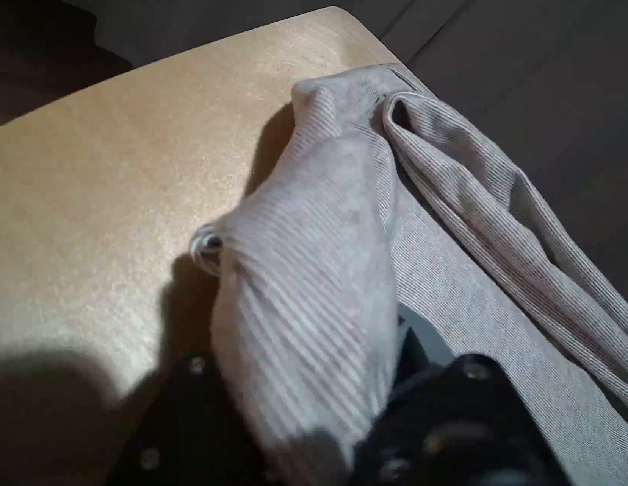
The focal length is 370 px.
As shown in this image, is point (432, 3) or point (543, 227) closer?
point (543, 227)

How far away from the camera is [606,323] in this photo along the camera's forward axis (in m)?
0.17

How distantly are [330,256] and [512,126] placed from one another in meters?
0.80

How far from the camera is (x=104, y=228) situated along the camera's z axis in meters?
0.10

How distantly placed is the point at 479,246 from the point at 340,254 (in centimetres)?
11.3

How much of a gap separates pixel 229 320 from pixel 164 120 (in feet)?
0.29

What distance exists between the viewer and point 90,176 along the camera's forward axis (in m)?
0.11

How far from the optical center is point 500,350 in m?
0.16

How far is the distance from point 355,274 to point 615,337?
0.17 m

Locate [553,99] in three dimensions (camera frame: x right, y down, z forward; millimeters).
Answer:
(480, -280, 647)

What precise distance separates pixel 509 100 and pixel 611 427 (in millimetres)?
693

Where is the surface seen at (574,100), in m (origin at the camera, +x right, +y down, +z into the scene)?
(0.517, -0.275, 0.631)

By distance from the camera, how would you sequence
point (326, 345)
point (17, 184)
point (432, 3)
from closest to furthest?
point (326, 345) → point (17, 184) → point (432, 3)

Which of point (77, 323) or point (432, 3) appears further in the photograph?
point (432, 3)

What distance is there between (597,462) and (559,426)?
0.04 metres

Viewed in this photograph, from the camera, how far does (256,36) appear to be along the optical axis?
0.597ft

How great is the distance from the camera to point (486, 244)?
16.9 cm

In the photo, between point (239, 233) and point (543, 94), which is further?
point (543, 94)

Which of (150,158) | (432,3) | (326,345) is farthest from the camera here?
(432,3)

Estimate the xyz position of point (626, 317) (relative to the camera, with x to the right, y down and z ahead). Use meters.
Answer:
(0.160, 0.043, 0.167)

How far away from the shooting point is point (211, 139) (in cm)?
13.6

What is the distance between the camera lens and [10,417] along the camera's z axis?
73 mm

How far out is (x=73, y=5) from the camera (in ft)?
3.27
